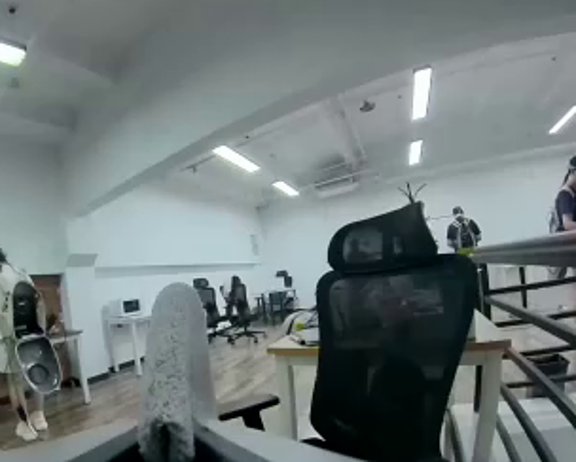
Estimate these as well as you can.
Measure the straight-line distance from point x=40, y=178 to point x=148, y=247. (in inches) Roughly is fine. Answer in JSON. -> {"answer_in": 72}
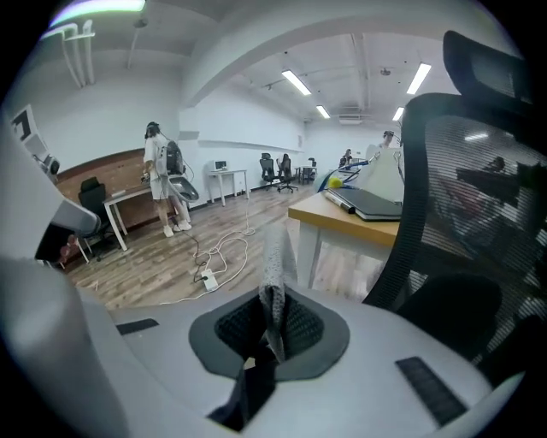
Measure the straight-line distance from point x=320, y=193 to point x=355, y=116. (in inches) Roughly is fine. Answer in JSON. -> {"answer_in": 226}
